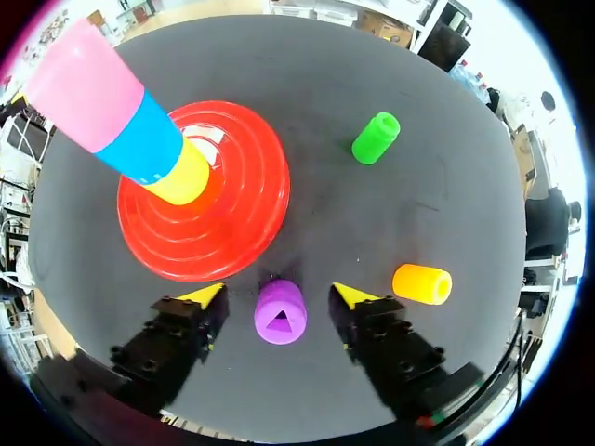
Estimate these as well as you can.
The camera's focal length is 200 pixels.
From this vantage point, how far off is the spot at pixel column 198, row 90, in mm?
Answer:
Looks like 183 mm.
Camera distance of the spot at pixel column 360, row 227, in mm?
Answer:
About 163 mm.
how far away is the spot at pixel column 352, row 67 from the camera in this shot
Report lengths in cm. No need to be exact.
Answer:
Around 19 cm.
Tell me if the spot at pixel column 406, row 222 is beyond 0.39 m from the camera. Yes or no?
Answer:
No
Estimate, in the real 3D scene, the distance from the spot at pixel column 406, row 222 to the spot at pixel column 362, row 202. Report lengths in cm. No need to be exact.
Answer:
Estimated: 5 cm.
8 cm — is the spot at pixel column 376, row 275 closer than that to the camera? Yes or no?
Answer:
No
